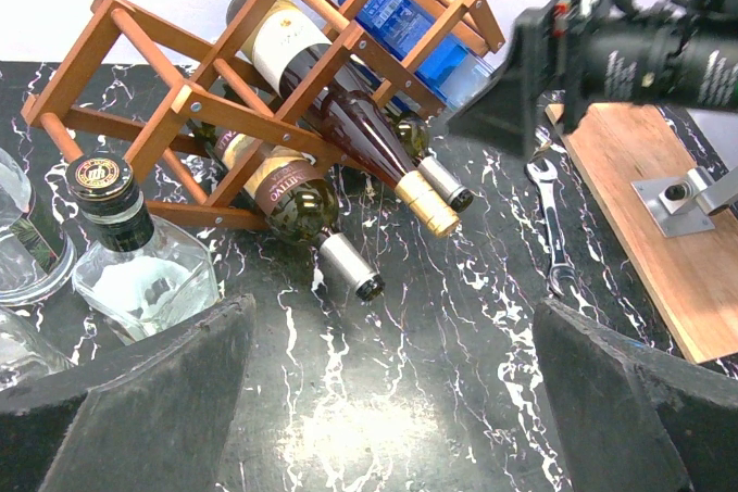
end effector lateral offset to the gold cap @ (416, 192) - right: 0.7 in
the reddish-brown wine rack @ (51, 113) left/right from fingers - left: 11.0 in
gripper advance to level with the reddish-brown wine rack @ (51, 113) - 9.6 in
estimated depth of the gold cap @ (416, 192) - 16.9 in
